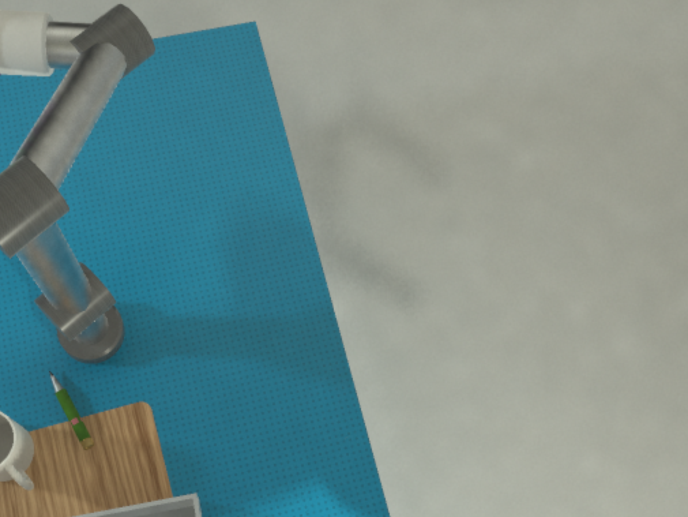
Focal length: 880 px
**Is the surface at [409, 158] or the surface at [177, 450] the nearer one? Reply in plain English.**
The nearer one is the surface at [177, 450].

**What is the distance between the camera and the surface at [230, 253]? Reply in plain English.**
The depth is 131cm.

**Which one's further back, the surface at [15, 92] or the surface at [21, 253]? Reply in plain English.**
The surface at [15, 92], by depth.

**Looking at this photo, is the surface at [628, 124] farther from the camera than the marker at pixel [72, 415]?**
yes

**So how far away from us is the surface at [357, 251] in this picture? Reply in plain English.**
It's about 215cm away.

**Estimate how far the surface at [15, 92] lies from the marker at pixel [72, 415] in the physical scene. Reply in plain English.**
Somewhere around 53cm.

